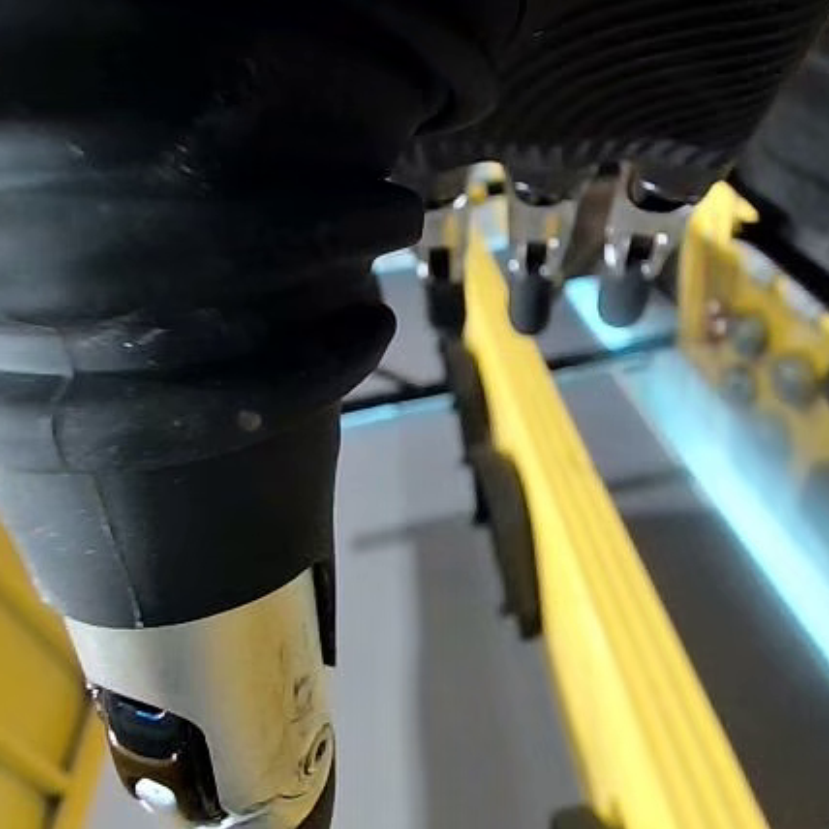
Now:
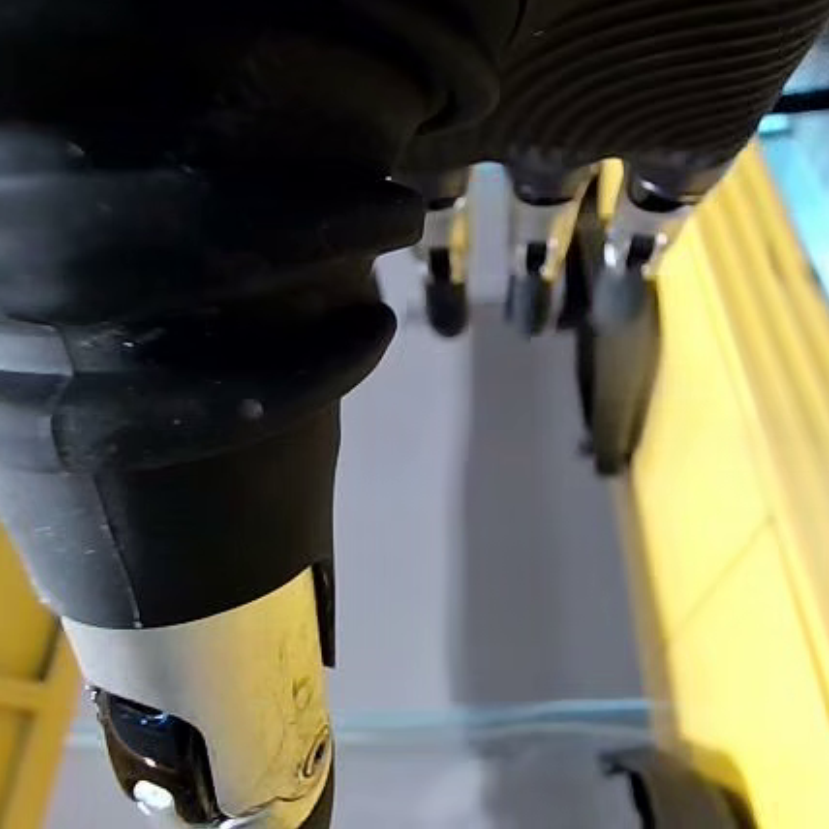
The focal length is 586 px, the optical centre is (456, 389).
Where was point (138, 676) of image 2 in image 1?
on the gripper
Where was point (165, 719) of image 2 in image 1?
on the gripper
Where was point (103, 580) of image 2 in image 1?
on the gripper
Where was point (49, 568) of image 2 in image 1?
on the gripper
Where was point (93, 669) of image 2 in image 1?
on the gripper
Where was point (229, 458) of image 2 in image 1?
on the gripper
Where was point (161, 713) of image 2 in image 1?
on the gripper
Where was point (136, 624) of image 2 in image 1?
on the gripper
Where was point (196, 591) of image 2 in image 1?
on the gripper
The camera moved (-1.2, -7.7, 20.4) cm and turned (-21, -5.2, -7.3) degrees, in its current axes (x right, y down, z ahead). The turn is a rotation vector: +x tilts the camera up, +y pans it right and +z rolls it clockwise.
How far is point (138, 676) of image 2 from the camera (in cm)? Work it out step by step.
Same point in image 1: it moves with the camera, so can't triangulate
Depth ≈ 7.2 cm
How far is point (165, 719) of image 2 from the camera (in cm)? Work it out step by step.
Same point in image 1: it moves with the camera, so can't triangulate
Depth ≈ 7.5 cm
